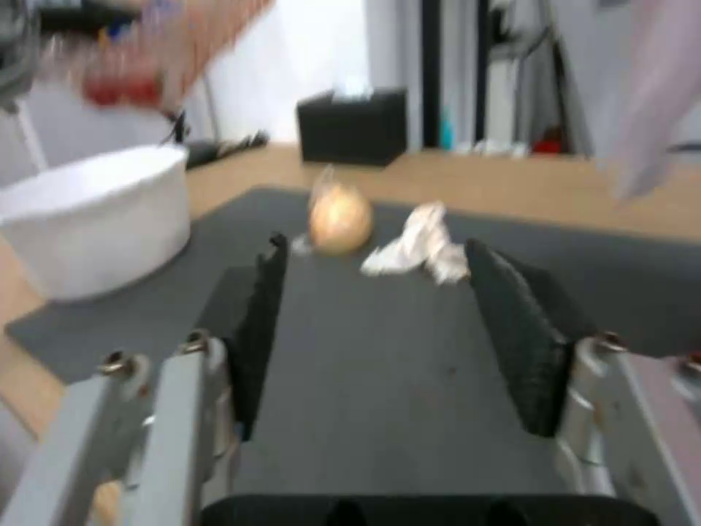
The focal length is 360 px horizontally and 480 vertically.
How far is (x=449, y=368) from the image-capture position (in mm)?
282

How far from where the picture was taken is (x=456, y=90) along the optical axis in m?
1.098

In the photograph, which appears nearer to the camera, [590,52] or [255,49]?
[255,49]

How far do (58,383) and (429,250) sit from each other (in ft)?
1.227

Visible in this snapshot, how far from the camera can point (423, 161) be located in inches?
26.93

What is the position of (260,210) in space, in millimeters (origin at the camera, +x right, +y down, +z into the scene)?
(-148, -62, 585)

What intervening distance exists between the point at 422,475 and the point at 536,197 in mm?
385

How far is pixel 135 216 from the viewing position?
1.345 ft

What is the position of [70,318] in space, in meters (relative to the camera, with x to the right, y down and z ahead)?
(-0.326, 0.051, 0.413)

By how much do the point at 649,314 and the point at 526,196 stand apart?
23.3cm

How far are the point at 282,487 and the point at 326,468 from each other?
0.030m

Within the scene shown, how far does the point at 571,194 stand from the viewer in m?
0.489

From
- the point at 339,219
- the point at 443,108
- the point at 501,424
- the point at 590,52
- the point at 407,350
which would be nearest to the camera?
the point at 501,424

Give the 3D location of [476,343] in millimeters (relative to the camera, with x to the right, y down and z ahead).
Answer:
(105, 52, 298)

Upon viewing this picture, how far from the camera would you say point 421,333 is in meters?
0.317

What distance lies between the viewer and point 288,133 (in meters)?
0.930

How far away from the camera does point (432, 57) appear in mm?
810

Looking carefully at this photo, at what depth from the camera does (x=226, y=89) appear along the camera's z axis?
1.002 metres

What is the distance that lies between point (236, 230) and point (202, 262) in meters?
0.078

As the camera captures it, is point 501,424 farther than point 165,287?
No

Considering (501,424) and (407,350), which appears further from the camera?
(407,350)

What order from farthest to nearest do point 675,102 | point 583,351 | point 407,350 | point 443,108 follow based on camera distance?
1. point 443,108
2. point 407,350
3. point 675,102
4. point 583,351

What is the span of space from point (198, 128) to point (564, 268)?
3.271 feet
